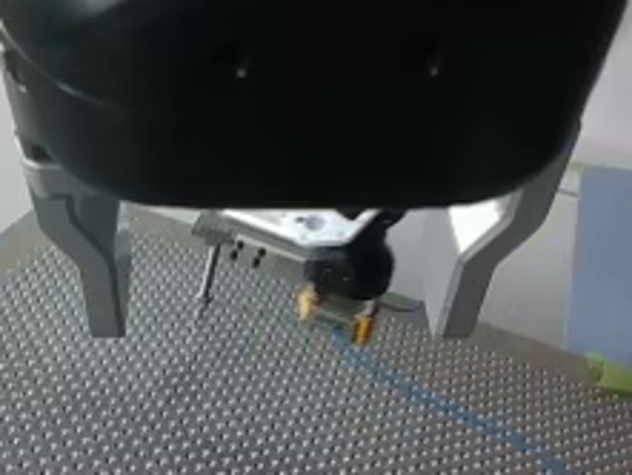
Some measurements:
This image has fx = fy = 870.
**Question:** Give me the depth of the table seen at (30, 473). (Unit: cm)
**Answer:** 68.3

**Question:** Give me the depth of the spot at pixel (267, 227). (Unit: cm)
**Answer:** 62.7

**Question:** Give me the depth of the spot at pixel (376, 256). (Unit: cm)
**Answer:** 70.6

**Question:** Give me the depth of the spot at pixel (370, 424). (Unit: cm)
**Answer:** 86.1

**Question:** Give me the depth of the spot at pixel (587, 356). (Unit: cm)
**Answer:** 109.9

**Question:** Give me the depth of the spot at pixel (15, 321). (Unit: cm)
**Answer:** 84.7

